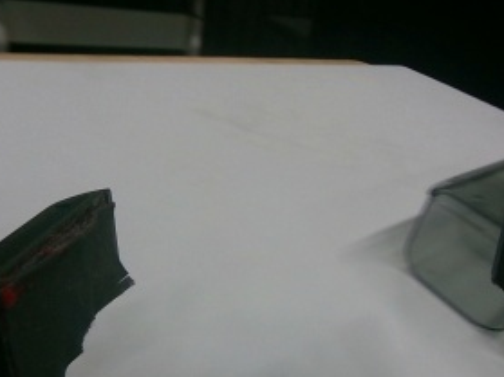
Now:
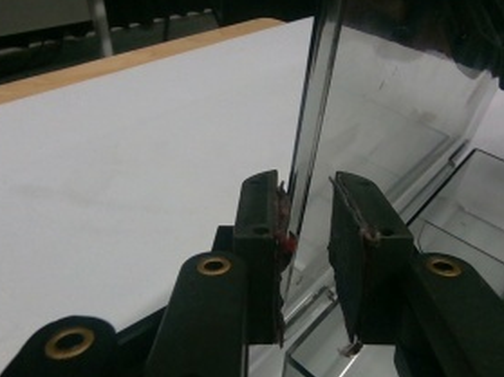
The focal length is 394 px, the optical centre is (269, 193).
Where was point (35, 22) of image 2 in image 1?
[138, 40]
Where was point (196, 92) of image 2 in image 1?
[315, 90]
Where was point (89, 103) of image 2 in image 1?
[236, 77]
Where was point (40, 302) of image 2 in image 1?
[223, 171]
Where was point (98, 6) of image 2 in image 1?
[195, 38]
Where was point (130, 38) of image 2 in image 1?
hidden
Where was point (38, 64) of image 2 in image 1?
hidden
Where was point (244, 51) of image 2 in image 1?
[350, 75]
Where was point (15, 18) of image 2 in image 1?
[124, 34]
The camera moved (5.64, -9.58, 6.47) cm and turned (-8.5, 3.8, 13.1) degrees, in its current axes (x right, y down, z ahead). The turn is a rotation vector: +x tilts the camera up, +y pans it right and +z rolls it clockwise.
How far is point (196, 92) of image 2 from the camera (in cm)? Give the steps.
In image 1: (315, 90)
Lens distortion: small
Without the rotation = (315, 90) rotated by (8.5, -3.8, -13.1) degrees = (258, 20)
Shift in y = 20 - 92 = -72 px
Pixels from centre = 20 - 193 = -173 px
Depth = (focal length * move down - pixels from centre * move ahead) / shift = (394 * (-9.58) - (-173) * 6.47) / (-72) = (-3774.52 - (-1119.31)) / (-72) = -2655.21 / (-72) = 36.9 cm
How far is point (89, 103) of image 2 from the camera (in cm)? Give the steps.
In image 1: (236, 77)
Lens distortion: small
Without the rotation = (236, 77) rotated by (8.5, -3.8, -13.1) degrees = (173, 24)
Shift in x = 173 - 89 = 84 px
Pixels from centre = 173 - 269 = -96 px
Depth = (focal length * move right - pixels from centre * move ahead) / shift = (394 * 5.64 - (-96) * 6.47) / 84 = (2222.16 - (-621.12)) / 84 = 2843.28 / 84 = 33.8 cm
